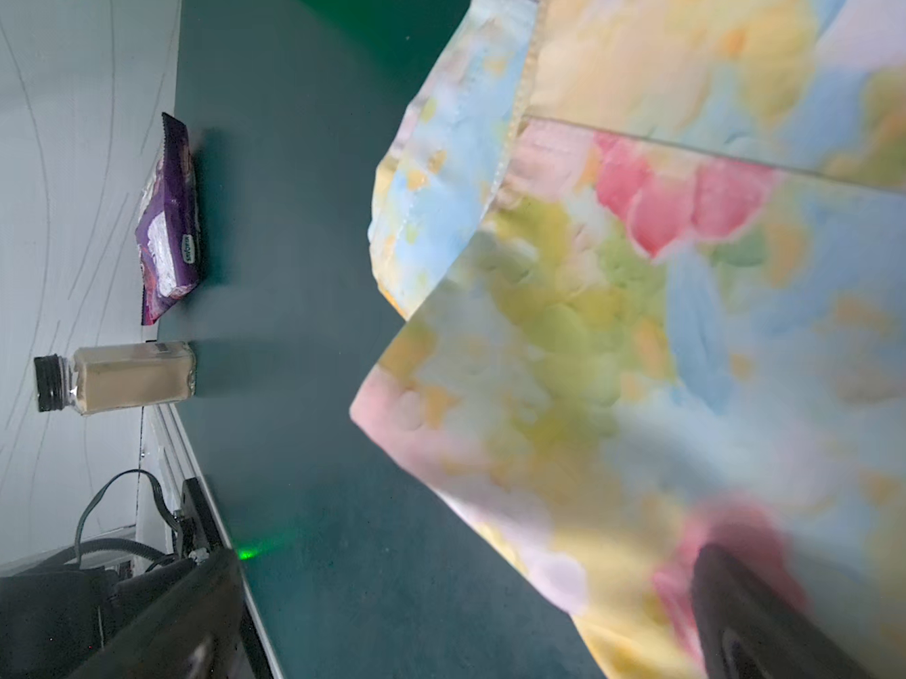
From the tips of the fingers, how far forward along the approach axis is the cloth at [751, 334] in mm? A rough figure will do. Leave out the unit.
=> 20
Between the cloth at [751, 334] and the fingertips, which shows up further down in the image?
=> the fingertips
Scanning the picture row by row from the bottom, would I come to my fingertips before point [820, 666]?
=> no
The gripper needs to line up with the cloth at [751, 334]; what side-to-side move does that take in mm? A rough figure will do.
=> 61 right
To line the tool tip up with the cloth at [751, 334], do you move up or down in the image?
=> up
